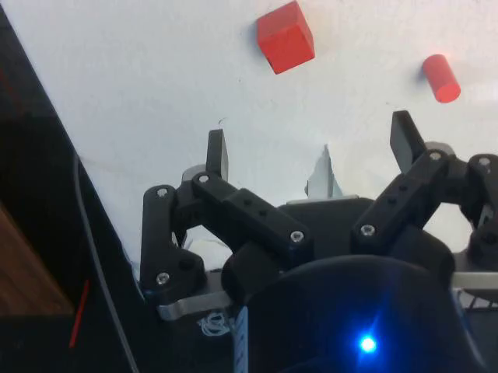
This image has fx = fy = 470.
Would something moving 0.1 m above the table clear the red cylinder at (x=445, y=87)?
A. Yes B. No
A
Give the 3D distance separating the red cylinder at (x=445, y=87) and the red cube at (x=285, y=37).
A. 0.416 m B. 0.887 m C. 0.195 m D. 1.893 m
C
